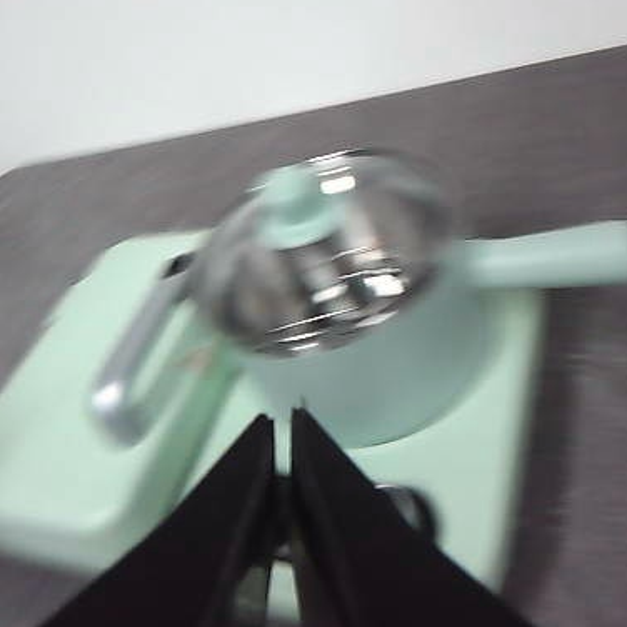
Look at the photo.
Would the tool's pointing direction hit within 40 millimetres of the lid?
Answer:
No.
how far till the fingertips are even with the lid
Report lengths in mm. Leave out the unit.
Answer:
273
